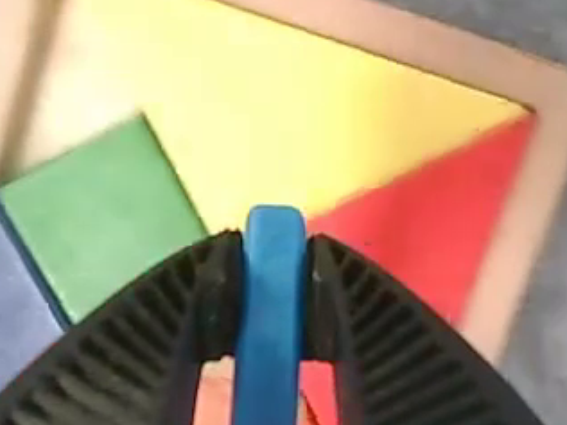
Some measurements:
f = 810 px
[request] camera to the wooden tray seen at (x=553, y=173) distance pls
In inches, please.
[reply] The wooden tray seen at (x=553, y=173) sits about 6.5 inches away.
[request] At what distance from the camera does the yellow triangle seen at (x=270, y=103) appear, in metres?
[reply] Depth: 0.168 metres.
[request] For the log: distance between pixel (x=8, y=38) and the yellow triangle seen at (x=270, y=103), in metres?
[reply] Just about 0.058 metres.
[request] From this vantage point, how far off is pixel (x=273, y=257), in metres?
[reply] About 0.128 metres.
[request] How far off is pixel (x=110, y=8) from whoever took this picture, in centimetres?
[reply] Somewhere near 16.8 centimetres.
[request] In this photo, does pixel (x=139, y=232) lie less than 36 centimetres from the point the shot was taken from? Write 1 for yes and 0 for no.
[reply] 1
